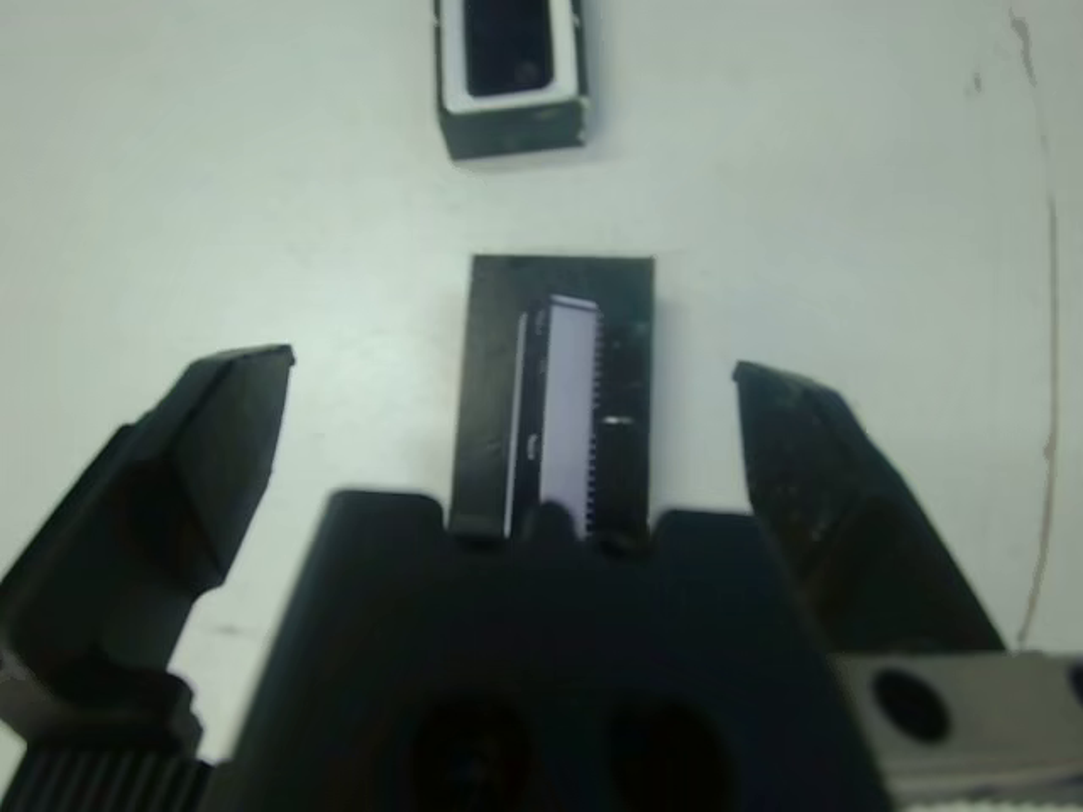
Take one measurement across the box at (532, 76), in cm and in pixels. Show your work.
Actual size ≈ 5.6 cm
Edges: (436, 80), (585, 75)
Size in the image = √((585 − 436)² + (80 − 75)²) = 149 px
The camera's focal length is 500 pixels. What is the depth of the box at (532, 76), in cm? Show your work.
Depth = focal length × actual size / size in the image = 500 × 5.6 / 149 = 18.8 cm
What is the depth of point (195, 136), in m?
0.218
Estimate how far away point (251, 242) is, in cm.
20.7
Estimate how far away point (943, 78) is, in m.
0.170
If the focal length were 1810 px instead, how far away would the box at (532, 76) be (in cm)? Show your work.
Depth = focal length × actual size / size in the image = 1810 × 5.6 / 149 = 68.0 cm
